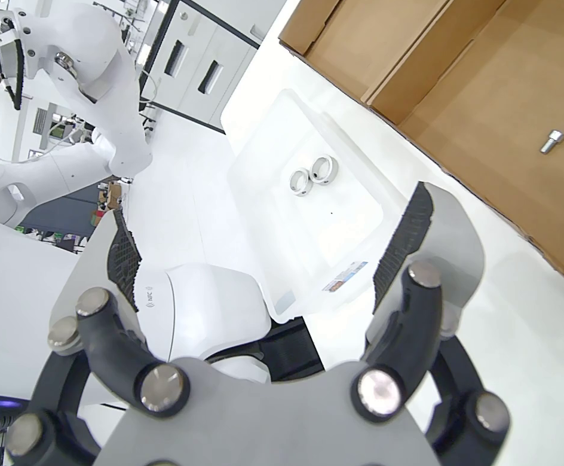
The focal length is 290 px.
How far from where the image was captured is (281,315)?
37.1 cm

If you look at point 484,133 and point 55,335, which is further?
point 484,133

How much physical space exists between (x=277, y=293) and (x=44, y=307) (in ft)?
0.992

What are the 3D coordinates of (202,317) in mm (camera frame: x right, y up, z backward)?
(-137, -137, -484)

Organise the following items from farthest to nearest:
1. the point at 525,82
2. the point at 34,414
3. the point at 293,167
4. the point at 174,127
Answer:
the point at 174,127 > the point at 293,167 > the point at 525,82 > the point at 34,414

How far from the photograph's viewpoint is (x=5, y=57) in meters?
0.262

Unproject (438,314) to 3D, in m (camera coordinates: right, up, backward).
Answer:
(0.038, -0.020, -0.073)

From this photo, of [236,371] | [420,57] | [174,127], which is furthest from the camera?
[174,127]

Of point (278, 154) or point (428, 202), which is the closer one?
point (428, 202)

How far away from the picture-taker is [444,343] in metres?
0.087

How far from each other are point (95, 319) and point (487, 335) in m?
0.322

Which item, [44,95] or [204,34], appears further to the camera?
[44,95]

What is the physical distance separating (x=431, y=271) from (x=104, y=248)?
101mm

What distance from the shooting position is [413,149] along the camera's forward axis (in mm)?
357

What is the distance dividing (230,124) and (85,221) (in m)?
4.745

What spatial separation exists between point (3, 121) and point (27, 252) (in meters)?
6.967

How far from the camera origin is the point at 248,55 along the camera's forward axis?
95.6cm

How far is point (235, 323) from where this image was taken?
1.694 ft

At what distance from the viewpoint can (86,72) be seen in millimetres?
332

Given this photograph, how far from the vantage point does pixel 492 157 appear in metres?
0.286

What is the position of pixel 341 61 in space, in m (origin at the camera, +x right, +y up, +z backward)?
(0.102, 0.305, -0.477)

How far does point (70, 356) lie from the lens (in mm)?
77

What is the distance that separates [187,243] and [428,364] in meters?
2.971
